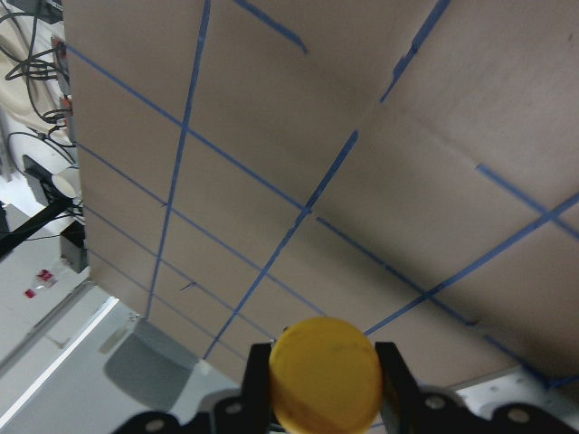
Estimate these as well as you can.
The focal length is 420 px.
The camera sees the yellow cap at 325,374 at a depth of 15.0 cm.
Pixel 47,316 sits 132.7 cm from the camera.
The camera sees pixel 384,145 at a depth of 53.3 cm.
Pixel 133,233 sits 104.5 cm from the camera.
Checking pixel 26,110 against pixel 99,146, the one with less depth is pixel 99,146.
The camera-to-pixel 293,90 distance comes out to 54.2 cm.
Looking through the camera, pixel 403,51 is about 44.3 cm away.
